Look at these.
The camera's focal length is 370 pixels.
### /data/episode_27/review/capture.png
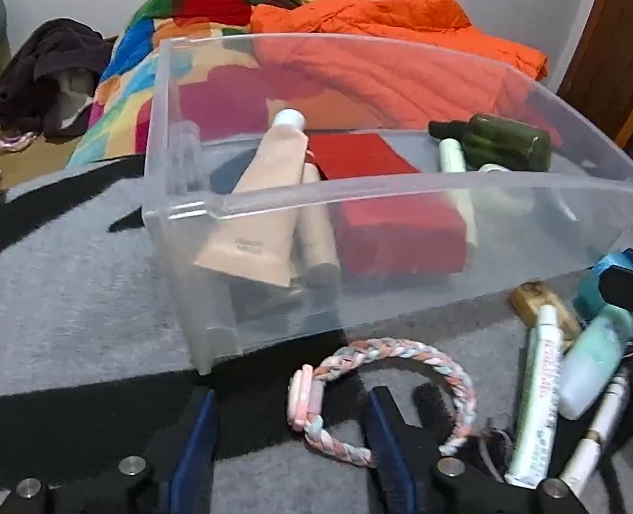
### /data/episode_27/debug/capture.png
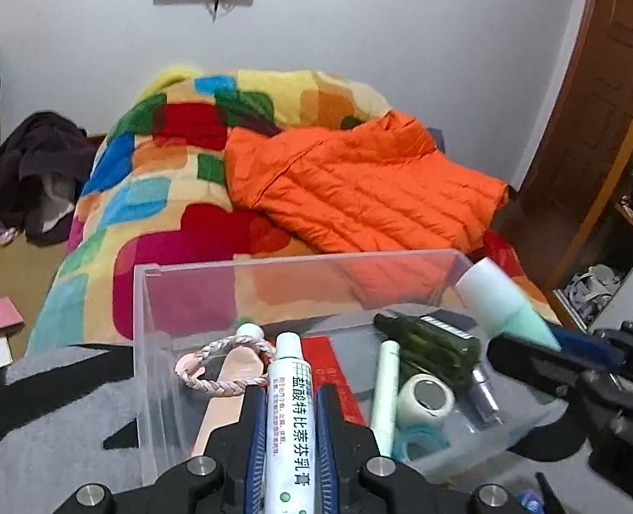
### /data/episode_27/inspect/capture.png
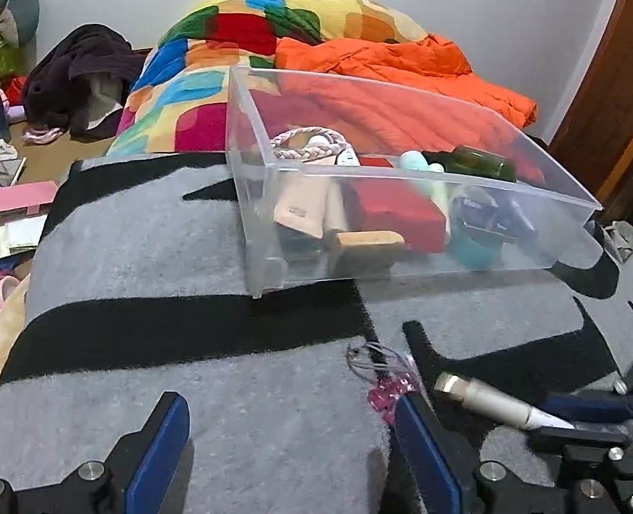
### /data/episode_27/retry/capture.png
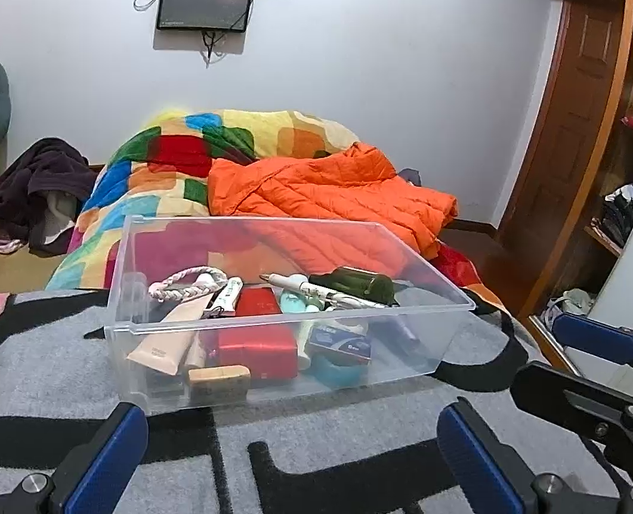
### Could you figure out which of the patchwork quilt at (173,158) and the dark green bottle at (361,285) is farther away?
The patchwork quilt is deeper.

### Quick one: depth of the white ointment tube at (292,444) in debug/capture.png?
About 8.8 cm.

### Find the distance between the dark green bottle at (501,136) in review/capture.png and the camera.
Roughly 20.4 cm from the viewpoint.

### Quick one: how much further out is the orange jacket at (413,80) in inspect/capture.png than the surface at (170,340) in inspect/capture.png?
Roughly 42.9 cm farther from the camera.

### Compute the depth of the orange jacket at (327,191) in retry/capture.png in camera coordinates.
Depth: 69.1 cm.

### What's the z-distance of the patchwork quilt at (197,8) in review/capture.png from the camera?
I'd estimate 58.1 cm.

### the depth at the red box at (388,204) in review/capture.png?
The red box at (388,204) in review/capture.png sits about 9.2 cm away.

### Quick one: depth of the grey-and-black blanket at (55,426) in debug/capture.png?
17.3 cm.

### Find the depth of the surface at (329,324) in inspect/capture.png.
It's 18.1 cm away.

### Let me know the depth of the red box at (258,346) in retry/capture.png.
20.5 cm, roughly.

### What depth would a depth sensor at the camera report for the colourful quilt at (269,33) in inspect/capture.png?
It's roughly 71.9 cm from the lens.

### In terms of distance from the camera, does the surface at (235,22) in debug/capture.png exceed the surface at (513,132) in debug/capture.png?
No.

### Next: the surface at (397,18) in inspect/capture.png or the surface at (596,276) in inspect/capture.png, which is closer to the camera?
The surface at (596,276) in inspect/capture.png is nearer the lens.

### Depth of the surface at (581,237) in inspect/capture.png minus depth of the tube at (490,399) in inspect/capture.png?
About 17.0 cm further away.

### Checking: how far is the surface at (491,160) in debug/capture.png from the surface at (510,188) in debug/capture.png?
34.0 cm

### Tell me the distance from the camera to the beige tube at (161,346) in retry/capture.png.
17.7 cm.

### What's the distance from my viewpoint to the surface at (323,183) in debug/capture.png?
Close to 55.9 cm.

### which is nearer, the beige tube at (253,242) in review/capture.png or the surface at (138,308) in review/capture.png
The nearer one is the beige tube at (253,242) in review/capture.png.

